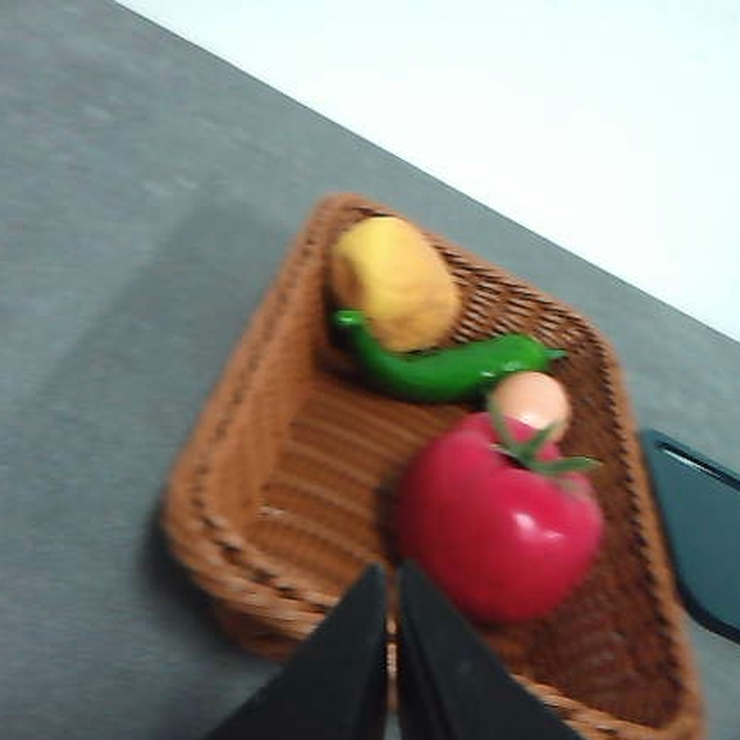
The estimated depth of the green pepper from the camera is 0.412 meters.
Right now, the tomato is 0.158 meters from the gripper tips.
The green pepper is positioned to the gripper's right.
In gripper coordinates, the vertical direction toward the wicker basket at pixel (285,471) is down.
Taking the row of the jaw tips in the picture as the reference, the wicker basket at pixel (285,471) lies above it.
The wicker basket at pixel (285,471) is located 0.216 meters from the end effector's fingertips.
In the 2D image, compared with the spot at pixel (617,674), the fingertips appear higher.
